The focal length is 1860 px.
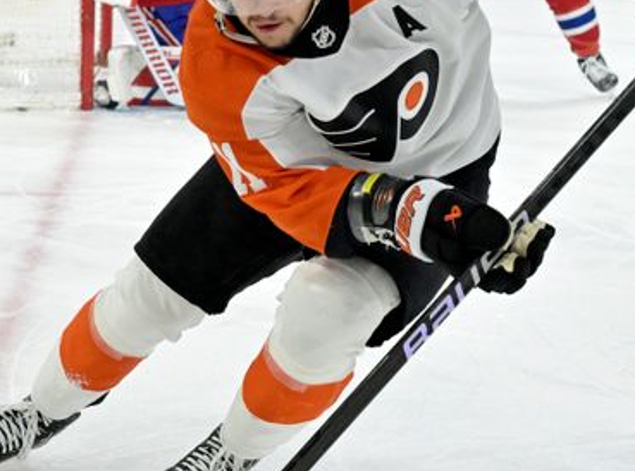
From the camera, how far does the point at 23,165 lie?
190 inches

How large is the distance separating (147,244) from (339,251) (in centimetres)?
34

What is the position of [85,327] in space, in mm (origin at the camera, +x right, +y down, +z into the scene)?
(-321, 127, 2560)

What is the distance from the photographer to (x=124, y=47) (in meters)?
5.84

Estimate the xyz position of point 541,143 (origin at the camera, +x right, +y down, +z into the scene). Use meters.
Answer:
(0.64, -0.26, 5.36)

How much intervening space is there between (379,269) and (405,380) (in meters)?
0.84

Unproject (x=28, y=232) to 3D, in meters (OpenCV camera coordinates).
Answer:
(-0.64, -0.01, 4.10)

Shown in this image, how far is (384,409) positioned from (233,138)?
865 millimetres

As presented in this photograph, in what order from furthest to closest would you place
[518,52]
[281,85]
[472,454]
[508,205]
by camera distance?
[518,52] → [508,205] → [472,454] → [281,85]

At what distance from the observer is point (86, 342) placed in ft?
8.39

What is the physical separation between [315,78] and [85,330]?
581 millimetres

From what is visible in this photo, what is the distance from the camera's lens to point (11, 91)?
5752 mm

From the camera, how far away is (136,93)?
19.0 feet

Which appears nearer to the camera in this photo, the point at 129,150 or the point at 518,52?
the point at 129,150

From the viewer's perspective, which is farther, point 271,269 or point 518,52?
point 518,52

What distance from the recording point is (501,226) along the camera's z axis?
2.08 metres

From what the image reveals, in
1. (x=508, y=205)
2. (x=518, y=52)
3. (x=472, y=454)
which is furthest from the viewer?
(x=518, y=52)

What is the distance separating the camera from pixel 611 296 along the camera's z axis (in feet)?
12.1

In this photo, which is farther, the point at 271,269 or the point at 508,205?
the point at 508,205

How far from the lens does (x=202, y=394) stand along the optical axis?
9.99 feet

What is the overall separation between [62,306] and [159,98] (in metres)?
2.38

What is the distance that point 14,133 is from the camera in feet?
17.4

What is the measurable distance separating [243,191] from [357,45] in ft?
0.75
